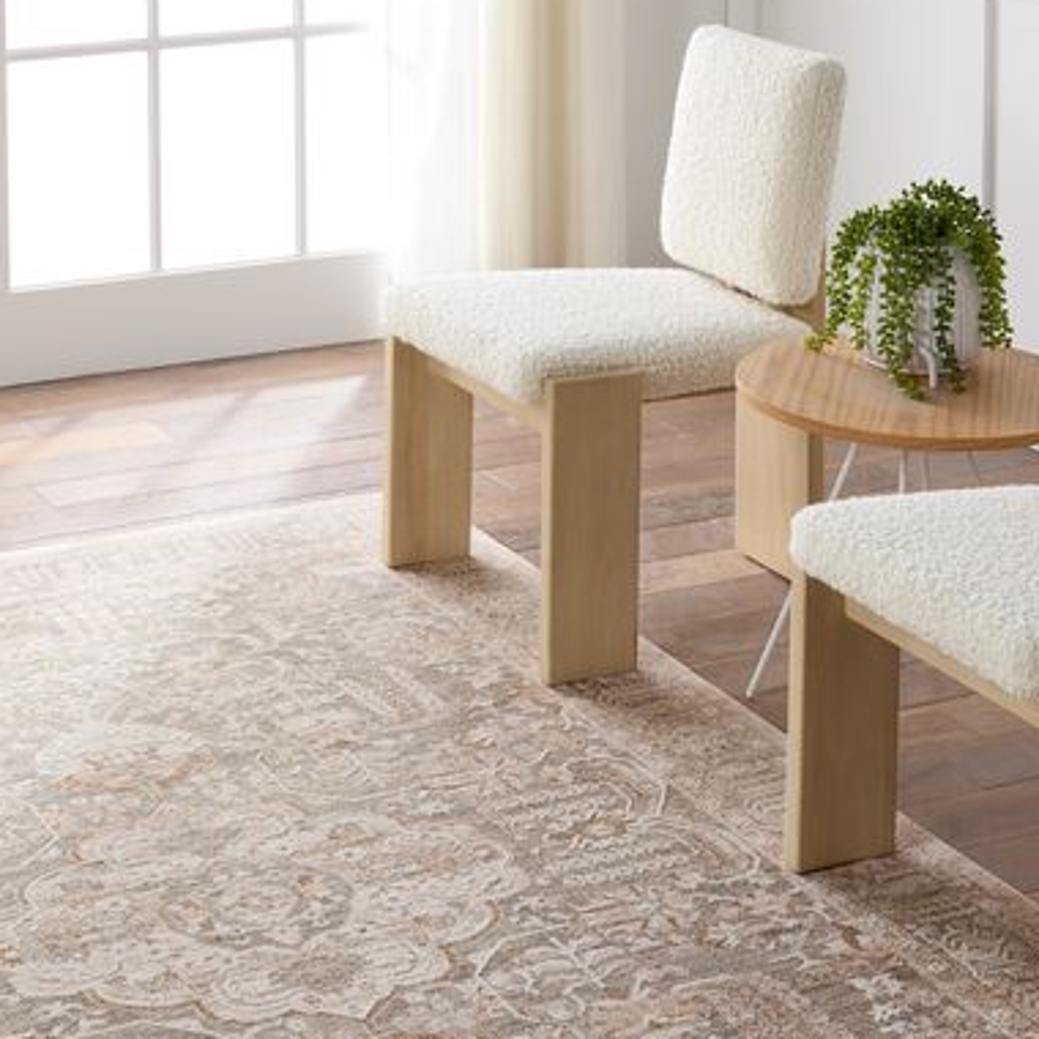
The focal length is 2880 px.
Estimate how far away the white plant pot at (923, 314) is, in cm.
374.6
